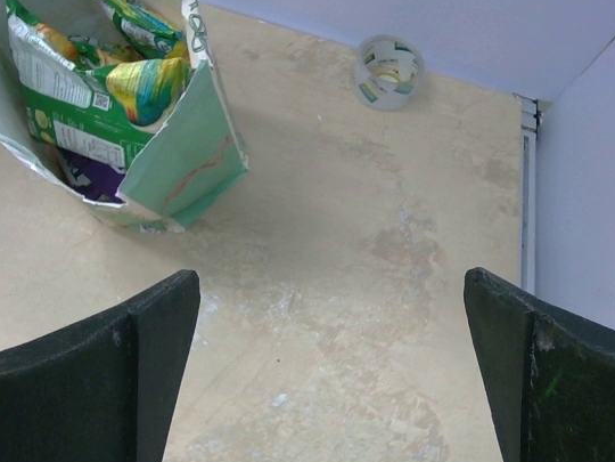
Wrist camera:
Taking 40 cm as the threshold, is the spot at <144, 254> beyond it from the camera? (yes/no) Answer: Yes
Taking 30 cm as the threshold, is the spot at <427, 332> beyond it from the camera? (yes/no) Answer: Yes
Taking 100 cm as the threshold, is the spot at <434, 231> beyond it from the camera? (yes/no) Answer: No
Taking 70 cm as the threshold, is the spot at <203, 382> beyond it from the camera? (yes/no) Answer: No
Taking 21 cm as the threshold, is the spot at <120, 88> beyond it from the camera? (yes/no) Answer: Yes
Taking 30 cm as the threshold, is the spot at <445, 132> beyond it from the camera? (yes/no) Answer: Yes
